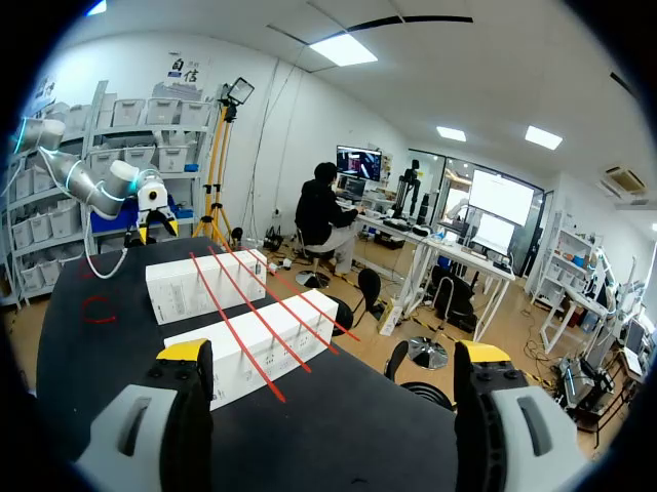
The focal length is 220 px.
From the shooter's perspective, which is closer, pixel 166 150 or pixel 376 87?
pixel 166 150

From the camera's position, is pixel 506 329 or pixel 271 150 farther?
pixel 271 150

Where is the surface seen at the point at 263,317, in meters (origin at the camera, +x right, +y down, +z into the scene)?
(-0.103, 0.097, 0.294)

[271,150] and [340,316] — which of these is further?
[271,150]

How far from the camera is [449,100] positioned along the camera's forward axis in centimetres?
227.2

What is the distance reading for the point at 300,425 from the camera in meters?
0.231

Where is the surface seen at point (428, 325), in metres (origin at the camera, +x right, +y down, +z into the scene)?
(0.886, 0.699, 1.805)

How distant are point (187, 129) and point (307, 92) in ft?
6.751

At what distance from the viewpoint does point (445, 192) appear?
5.248m

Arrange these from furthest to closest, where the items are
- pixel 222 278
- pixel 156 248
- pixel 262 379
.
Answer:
pixel 156 248 → pixel 222 278 → pixel 262 379

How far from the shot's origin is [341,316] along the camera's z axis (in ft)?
3.661

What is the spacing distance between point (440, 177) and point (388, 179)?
1511mm

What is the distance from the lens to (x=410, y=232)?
176.9 cm

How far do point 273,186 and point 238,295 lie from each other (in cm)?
264.3

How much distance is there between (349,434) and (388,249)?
12.345ft

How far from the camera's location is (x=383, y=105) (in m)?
3.315

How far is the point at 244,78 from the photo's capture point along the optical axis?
179.0cm

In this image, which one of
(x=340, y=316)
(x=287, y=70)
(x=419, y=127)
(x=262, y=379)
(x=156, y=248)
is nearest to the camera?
(x=262, y=379)

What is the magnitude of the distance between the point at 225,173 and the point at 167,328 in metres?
2.341

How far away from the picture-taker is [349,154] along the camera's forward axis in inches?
94.70

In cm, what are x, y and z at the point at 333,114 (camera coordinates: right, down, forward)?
(-1.3, -227.6, 309.0)

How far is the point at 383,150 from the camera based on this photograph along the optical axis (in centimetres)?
461.9

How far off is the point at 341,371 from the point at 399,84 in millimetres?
3392
